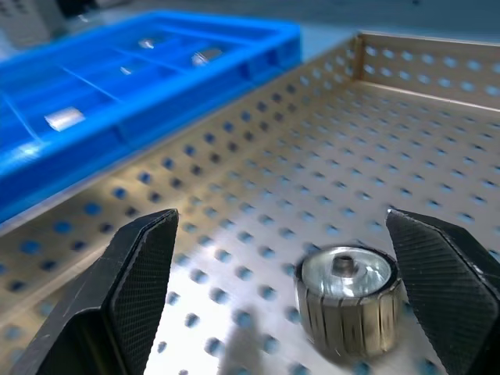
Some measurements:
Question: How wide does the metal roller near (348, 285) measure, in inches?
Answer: 1.4 in

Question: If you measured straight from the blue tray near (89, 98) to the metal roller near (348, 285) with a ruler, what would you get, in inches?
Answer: 9.4 in

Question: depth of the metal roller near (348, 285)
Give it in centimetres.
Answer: 11.0 cm

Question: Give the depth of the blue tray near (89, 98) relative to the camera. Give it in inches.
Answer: 9.7 in

